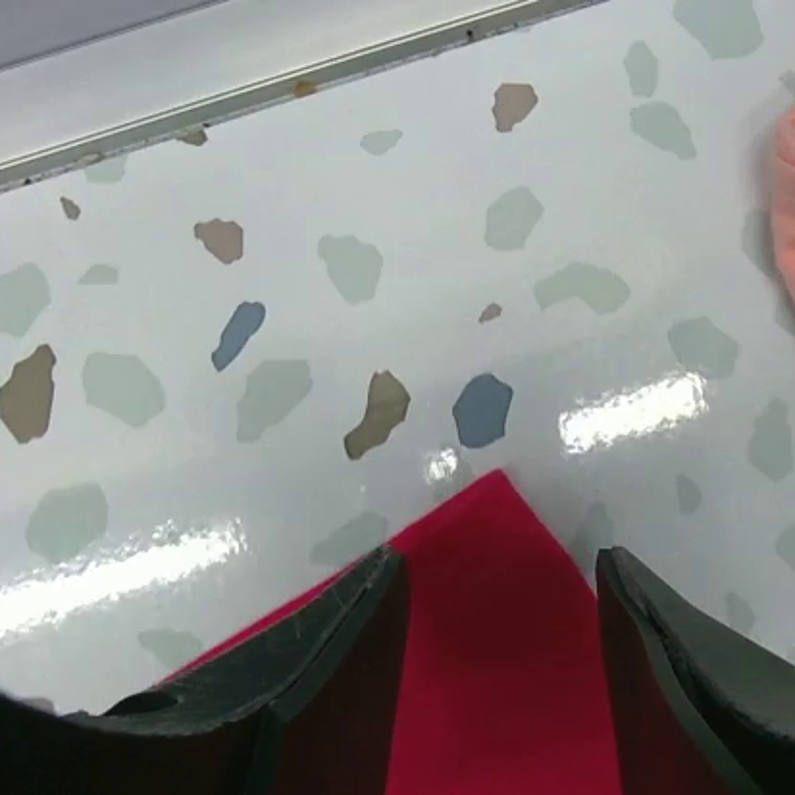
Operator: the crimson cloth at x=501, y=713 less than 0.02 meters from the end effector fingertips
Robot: No
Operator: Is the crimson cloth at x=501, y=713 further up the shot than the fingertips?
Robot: No
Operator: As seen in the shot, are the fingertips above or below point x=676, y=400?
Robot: Below
